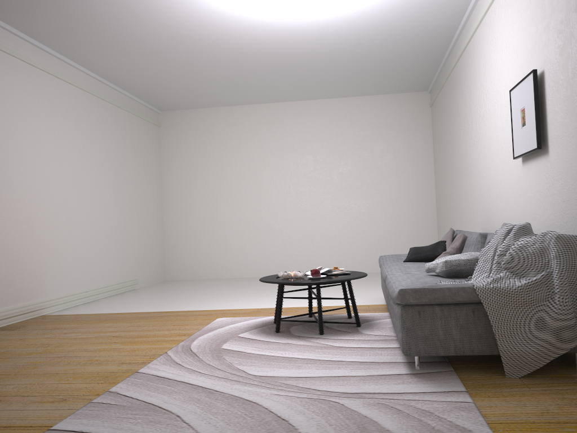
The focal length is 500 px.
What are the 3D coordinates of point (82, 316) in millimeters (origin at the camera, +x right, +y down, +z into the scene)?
(-2526, 1106, 5583)

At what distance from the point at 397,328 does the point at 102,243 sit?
5.40 meters

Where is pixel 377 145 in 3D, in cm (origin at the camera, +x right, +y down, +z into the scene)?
(125, -129, 906)

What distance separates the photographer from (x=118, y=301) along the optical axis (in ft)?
22.3

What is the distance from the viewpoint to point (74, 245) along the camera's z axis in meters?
6.49

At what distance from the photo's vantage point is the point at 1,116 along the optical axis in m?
5.29

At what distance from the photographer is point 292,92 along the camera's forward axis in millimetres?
8606

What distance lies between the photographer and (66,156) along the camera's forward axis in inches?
253

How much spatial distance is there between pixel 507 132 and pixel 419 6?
1.89 meters

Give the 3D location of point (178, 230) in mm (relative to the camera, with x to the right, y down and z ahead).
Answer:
(-2458, 250, 9432)

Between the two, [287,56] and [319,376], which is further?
[287,56]

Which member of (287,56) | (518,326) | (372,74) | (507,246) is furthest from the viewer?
(372,74)

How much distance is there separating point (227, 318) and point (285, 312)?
62 centimetres

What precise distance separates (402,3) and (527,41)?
186 centimetres

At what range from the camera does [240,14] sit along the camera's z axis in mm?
5414

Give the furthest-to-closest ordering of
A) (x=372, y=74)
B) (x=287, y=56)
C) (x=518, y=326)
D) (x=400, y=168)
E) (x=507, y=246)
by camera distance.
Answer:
(x=400, y=168) → (x=372, y=74) → (x=287, y=56) → (x=507, y=246) → (x=518, y=326)

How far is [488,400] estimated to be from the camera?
7.82ft

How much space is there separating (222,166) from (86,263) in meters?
3.35

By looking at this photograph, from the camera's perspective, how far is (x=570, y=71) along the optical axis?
3118 mm

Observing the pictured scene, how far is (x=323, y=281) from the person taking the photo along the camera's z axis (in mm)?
3909

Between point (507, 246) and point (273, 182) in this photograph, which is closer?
point (507, 246)

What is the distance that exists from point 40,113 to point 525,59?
5.29 m
